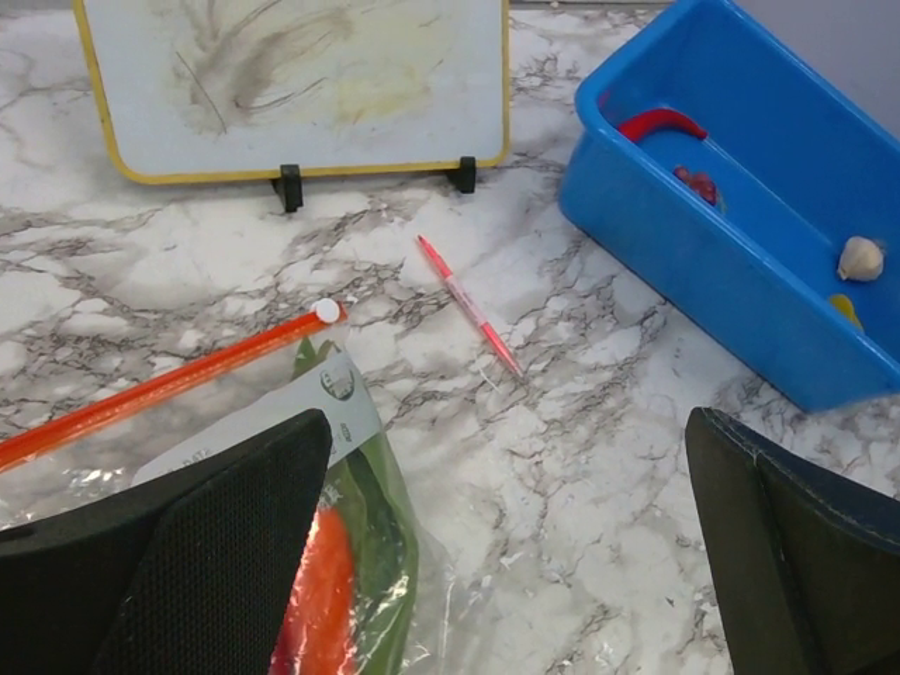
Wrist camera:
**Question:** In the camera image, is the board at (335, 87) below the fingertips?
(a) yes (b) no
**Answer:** b

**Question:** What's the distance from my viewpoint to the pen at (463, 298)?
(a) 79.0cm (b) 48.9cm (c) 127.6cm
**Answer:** b

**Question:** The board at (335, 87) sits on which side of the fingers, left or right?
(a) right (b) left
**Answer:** b

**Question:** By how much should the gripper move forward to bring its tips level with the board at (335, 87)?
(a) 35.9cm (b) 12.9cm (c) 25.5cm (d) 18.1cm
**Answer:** a

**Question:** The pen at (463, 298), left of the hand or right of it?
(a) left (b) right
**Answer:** a

